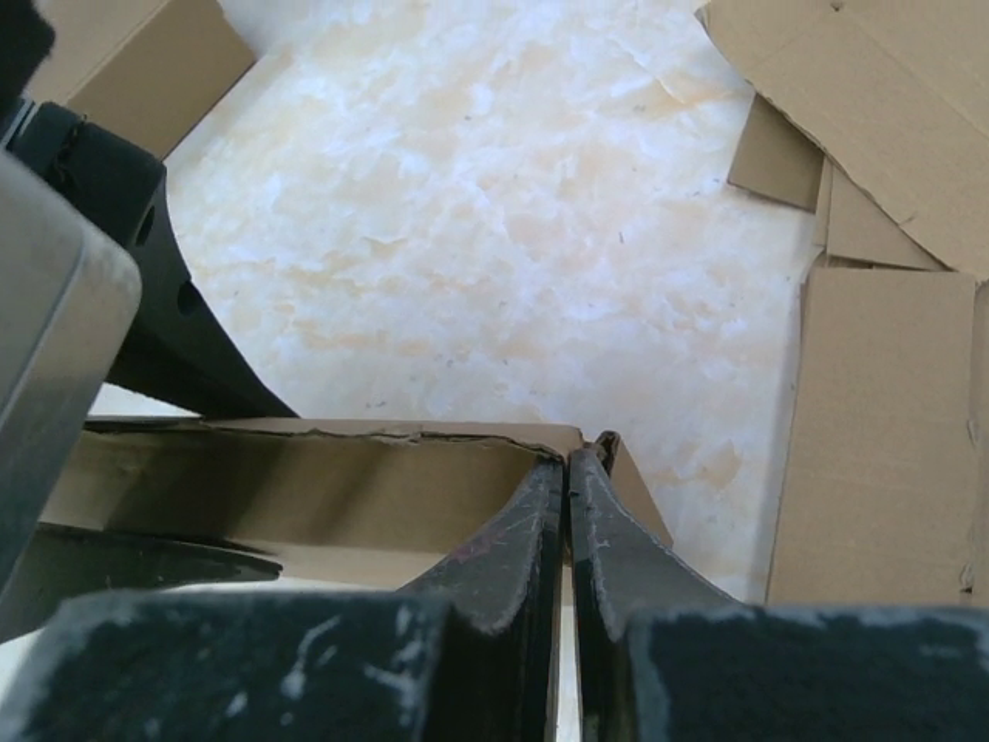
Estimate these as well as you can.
Query: Where does the cardboard located at (147,61) sit laterally compared with the fingertips? [centimetres]
Result: left by 25.6
Query: Going 40 centimetres along the direction the fingers point: short of the cardboard located at (147,61) still?
Result: no
Query: For alignment with the plain brown corrugated paper box located at (353,495), is a left correction of the hand required?
Result: yes
